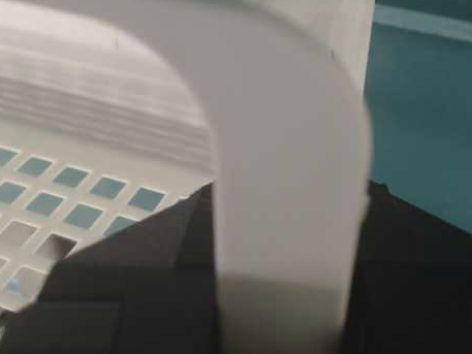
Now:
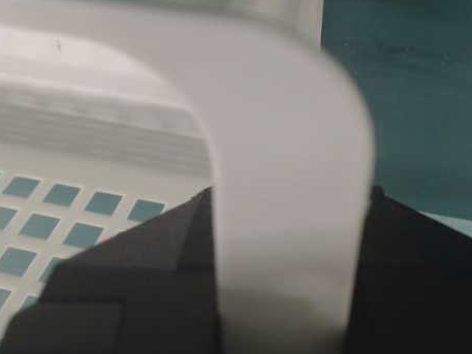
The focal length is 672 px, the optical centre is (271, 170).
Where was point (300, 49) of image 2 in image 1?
moved
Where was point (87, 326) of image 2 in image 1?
on the gripper
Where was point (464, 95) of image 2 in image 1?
out of view
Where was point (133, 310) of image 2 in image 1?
on the gripper
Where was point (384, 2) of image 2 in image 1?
out of view
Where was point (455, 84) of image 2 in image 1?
out of view
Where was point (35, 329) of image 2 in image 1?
on the gripper
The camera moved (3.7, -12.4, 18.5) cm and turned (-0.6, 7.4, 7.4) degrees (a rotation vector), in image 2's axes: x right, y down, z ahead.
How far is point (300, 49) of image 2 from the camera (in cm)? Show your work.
Same point in image 1: it moved, so can't triangulate
Depth ≈ 7.4 cm
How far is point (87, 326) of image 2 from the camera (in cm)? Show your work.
Same point in image 1: it moves with the camera, so can't triangulate
Depth ≈ 8.6 cm
